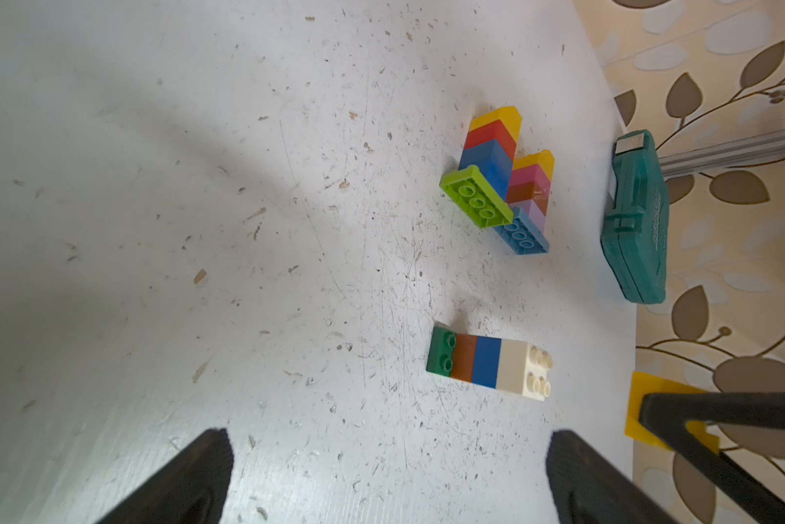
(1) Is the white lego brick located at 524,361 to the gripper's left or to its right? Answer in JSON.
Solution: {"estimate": "right"}
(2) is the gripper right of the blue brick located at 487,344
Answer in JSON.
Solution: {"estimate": false}
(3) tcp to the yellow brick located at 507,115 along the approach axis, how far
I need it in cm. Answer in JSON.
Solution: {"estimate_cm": 24.2}
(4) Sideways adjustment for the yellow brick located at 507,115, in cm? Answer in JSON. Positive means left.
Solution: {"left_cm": -10.2}
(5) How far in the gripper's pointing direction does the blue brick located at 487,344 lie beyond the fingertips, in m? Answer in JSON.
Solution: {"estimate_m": 0.117}
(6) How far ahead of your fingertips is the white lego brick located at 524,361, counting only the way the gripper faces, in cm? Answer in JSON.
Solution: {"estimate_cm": 9.6}
